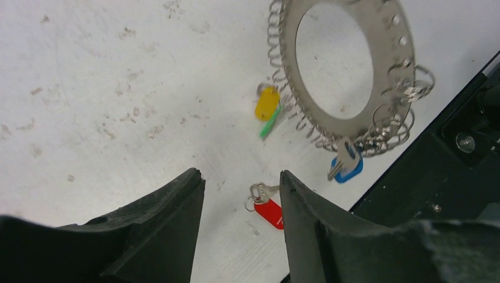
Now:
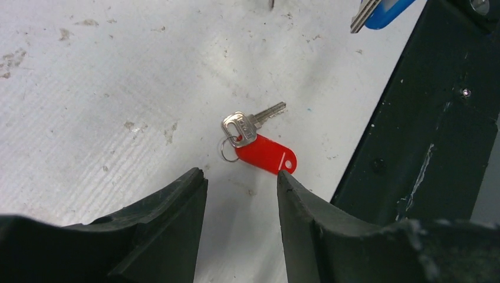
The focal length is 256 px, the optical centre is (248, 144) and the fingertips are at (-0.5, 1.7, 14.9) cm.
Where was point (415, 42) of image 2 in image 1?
[402, 162]
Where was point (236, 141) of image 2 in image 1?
[256, 200]
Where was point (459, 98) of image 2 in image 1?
[430, 210]
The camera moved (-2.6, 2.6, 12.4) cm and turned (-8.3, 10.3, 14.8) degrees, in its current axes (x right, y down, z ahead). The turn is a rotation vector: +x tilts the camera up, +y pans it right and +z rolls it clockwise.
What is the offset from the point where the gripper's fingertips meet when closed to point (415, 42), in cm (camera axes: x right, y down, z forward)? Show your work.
In image 1: (402, 162)
Lens distortion: small
Without the rotation = (402, 162) rotated by (8.3, -10.3, -14.8) degrees = (341, 94)
Disparity in x = 341 − 415 = -74 px
Pixels from centre = 341 − 248 = 93 px
Depth = (focal length × move right − pixels from centre × move ahead) / disparity = (256 × (-2.6) − 93 × 12.4) / (-74) = (-665.6 − 1153.2) / (-74) = -1818.8 / (-74) = 24.6 cm
Right of the camera ≈ 16.3 cm
Down from the camera ≈ -9.9 cm
Offset = (right, down, depth) − fingertips = (16.3, -9.9, 24.6) − (-0.5, 1.7, 14.9) = (16.8, -11.6, 9.7) cm
Is that point where the fingertips would close? no
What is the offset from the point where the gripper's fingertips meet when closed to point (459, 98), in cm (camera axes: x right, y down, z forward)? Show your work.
In image 1: (430, 210)
Lens distortion: small
Without the rotation = (430, 210) rotated by (8.3, -10.3, -14.8) degrees = (371, 130)
Disparity in x = 371 − 459 = -88 px
Pixels from centre = 371 − 248 = 123 px
Depth = (focal length × move right − pixels from centre × move ahead) / disparity = (256 × (-2.6) − 123 × 12.4) / (-88) = (-665.6 − 1525.2) / (-88) = -2190.8 / (-88) = 24.9 cm
Right of the camera ≈ 20.8 cm
Down from the camera ≈ -4.6 cm
Offset = (right, down, depth) − fingertips = (20.8, -4.6, 24.9) − (-0.5, 1.7, 14.9) = (21.3, -6.3, 10.0) cm
Is that point where the fingertips would close? no
